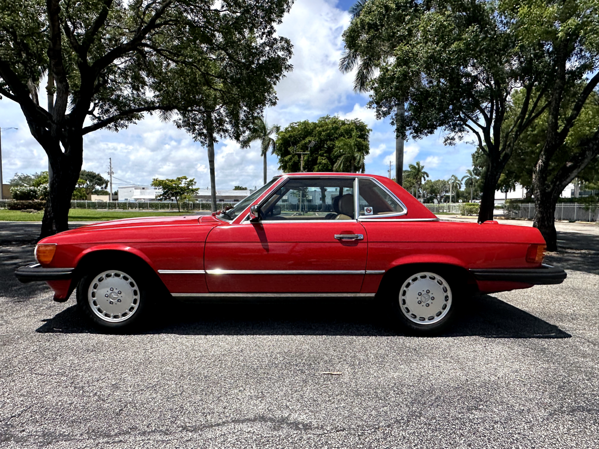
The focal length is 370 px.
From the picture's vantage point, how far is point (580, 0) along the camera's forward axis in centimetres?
745

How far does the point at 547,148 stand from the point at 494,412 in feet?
31.3

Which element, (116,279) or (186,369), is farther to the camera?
(116,279)

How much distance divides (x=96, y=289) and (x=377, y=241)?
8.81 ft

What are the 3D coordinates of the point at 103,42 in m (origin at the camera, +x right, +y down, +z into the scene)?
(-6.20, -5.75, 11.66)

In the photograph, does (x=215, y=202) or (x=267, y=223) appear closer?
(x=267, y=223)

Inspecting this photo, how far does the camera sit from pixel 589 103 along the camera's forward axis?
19.0 meters

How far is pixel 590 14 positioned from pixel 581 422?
28.9 ft

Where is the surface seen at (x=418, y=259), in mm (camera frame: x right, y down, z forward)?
(1088, 323, 3367)

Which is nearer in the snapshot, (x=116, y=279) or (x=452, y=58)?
(x=116, y=279)

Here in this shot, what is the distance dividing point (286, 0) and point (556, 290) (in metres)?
10.1

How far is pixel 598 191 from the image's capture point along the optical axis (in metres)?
45.4

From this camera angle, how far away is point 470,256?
11.1 ft

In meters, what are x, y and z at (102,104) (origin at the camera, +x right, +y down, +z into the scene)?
(-6.98, -4.26, 13.07)

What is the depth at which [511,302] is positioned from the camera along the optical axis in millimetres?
4844

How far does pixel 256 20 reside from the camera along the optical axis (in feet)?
35.2

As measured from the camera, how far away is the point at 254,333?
3551 mm

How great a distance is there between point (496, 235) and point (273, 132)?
3745 centimetres

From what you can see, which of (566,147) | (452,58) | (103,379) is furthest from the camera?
(566,147)

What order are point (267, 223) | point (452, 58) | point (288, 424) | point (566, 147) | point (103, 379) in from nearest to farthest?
point (288, 424), point (103, 379), point (267, 223), point (452, 58), point (566, 147)

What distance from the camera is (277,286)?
3.42 m

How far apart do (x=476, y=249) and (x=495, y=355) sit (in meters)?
0.92

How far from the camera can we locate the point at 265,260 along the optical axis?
11.1ft
